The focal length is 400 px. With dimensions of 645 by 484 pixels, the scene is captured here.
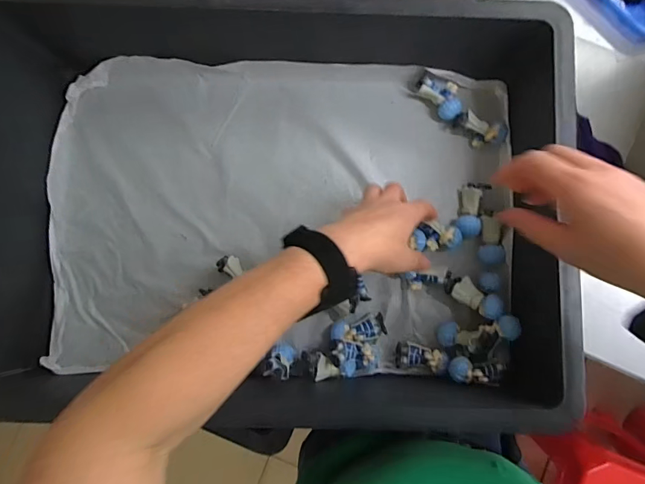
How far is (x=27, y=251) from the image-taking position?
44.4cm

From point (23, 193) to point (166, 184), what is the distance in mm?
138

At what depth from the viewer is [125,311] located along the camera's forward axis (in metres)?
0.469

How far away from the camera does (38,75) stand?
463 millimetres

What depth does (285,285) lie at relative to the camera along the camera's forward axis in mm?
277

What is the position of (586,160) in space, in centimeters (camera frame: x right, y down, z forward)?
(19.0, -5.8, 27.6)

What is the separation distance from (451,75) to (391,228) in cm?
26.3

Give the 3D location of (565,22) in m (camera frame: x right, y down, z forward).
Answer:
(0.237, -0.213, 0.380)

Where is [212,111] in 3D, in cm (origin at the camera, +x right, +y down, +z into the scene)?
(-13.0, -15.5, 49.3)

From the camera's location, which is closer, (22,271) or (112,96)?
(22,271)

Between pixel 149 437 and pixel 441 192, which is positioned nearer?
pixel 149 437

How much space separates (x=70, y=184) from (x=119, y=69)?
0.147 meters

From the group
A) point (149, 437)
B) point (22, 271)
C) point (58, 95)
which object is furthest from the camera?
point (58, 95)

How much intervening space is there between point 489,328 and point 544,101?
23.7cm

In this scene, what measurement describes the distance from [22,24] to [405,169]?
0.434m

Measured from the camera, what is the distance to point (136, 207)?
48.1 centimetres

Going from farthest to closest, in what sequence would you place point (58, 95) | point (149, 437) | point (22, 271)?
1. point (58, 95)
2. point (22, 271)
3. point (149, 437)

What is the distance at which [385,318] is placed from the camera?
1.513 ft

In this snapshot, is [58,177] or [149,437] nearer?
[149,437]

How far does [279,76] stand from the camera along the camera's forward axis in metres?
0.496

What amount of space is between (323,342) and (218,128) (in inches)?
11.09

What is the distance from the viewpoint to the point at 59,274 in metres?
0.470

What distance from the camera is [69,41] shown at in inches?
18.25
